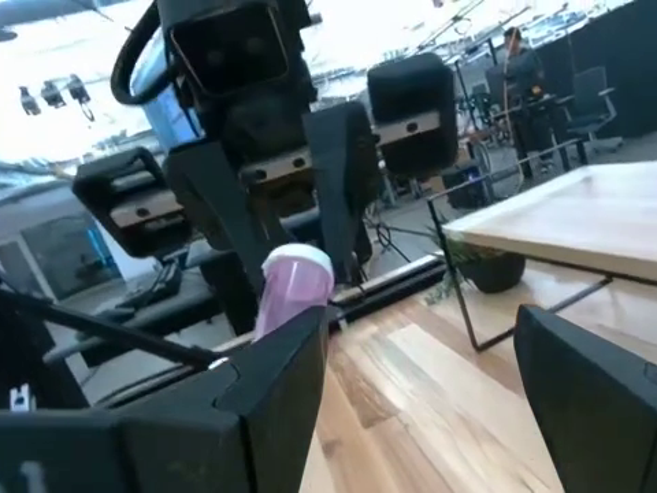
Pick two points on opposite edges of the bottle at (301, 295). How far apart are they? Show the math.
Actual size ~ 2.5 cm
Endpoints: (263, 290), (330, 299)
Size in the image = sqrt((330 - 263)**2 + (299 - 290)**2) = 68 px
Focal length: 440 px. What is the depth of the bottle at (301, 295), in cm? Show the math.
Distance from the camera = focal length * actual size / size in the image = 440 * 2.5 / 68 = 16.2 cm
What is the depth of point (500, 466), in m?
0.325
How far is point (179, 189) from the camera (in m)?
0.200
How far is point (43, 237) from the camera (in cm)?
402.4
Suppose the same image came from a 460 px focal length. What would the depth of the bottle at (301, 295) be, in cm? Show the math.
Distance from the camera = focal length * actual size / size in the image = 460 * 2.5 / 68 = 16.9 cm
